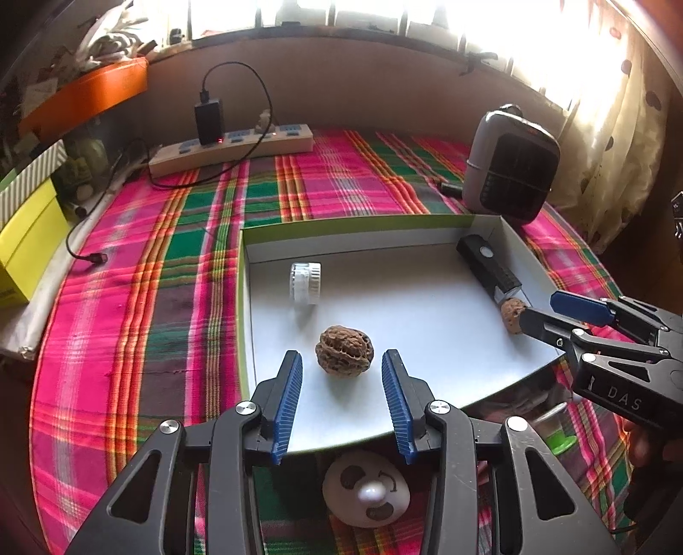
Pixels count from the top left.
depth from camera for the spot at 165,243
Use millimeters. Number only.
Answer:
206
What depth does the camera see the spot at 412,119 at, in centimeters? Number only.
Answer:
45.1
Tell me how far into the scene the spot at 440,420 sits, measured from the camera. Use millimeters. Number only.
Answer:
71
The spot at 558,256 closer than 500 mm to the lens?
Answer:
Yes
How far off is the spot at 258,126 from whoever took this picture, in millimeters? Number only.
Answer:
332
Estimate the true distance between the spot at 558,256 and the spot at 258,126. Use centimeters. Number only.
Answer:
46.7
